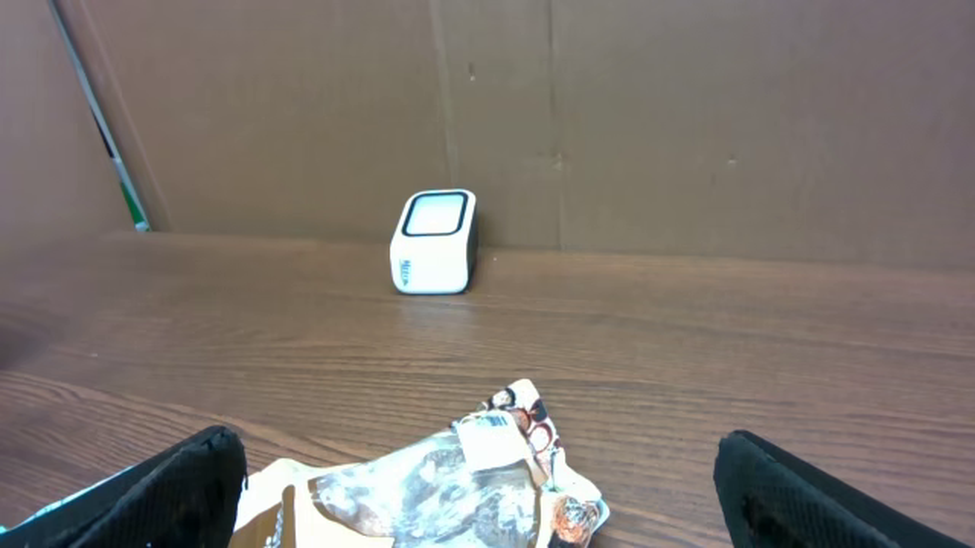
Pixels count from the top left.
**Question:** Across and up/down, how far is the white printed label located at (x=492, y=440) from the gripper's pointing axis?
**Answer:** 0.5 centimetres right and 15.3 centimetres down.

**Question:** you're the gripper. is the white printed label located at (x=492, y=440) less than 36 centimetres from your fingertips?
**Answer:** Yes.

